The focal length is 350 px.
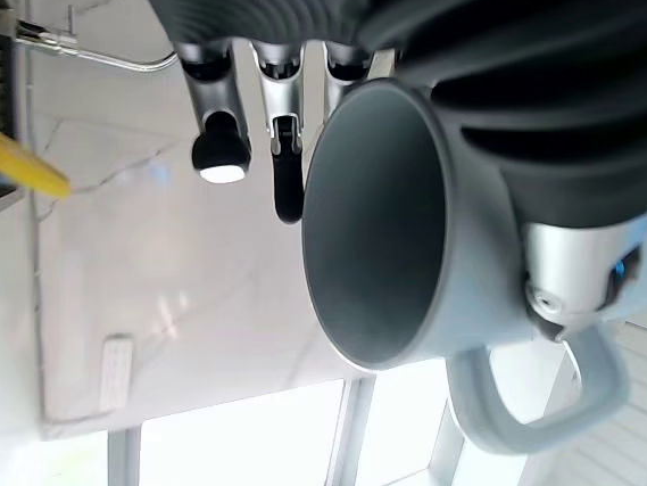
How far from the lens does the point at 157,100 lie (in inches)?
32.83

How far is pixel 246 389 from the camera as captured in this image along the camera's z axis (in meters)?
1.06

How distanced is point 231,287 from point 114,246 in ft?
0.97

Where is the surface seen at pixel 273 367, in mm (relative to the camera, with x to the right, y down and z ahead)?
(-155, 387, 1094)

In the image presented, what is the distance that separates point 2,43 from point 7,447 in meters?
0.74

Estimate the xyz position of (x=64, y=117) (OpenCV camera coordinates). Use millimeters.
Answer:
(-530, -255, 760)

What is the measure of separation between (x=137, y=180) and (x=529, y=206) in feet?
3.00

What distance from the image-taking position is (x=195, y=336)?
3.154 ft

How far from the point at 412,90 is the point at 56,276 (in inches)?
37.12

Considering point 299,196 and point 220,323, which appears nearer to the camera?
point 299,196

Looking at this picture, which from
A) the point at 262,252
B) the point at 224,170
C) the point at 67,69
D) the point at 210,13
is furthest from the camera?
the point at 262,252

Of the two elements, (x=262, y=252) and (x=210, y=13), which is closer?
(x=210, y=13)

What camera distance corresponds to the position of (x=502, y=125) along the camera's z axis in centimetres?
5.4

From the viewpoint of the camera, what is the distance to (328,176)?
13.0 cm

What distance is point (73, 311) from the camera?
82.1 cm

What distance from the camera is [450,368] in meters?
0.09

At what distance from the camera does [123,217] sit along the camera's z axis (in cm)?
84.0
